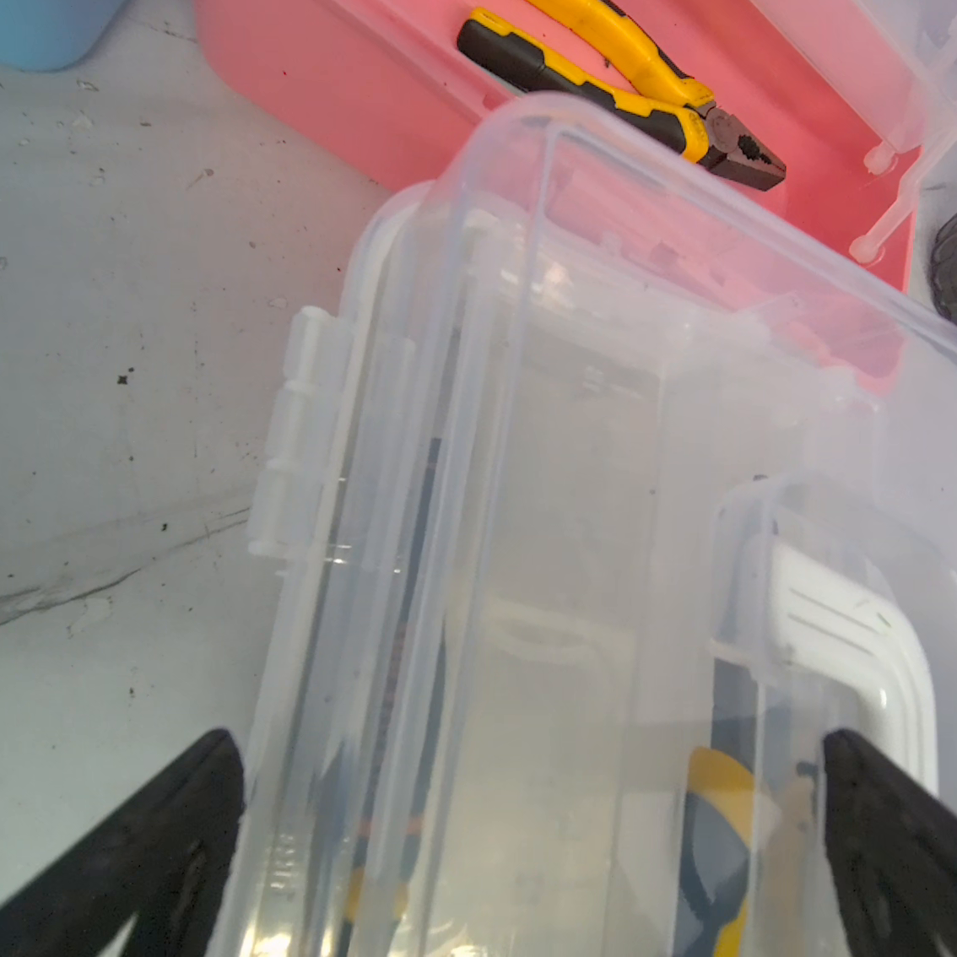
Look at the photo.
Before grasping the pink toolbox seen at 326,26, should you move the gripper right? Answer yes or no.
no
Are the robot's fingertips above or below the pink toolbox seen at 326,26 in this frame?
Below.
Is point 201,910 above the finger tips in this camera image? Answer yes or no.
No.
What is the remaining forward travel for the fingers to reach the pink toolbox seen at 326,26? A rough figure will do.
About 0.11m.
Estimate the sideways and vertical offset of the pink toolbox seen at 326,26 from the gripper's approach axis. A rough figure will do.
Left: 0.05m, up: 0.11m.
